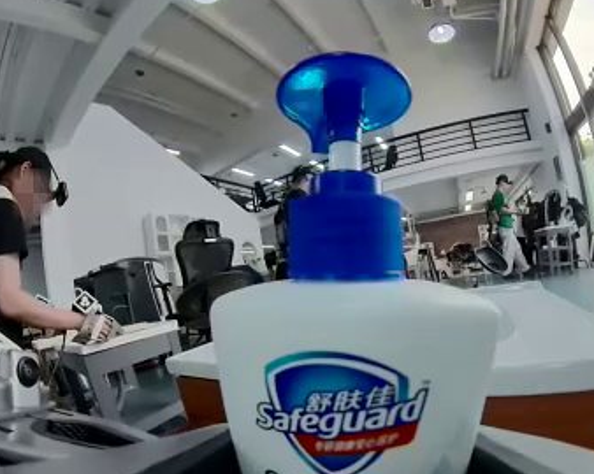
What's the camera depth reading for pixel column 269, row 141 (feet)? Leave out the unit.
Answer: 24.7
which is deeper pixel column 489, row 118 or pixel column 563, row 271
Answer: pixel column 489, row 118
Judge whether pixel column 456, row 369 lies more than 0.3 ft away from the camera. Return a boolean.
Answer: False
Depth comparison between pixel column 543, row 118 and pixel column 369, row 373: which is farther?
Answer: pixel column 543, row 118
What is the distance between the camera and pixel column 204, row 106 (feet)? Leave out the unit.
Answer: 23.0
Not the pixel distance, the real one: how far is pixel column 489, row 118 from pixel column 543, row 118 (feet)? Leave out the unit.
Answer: 4.4
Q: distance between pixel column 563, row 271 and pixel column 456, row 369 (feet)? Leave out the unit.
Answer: 15.7
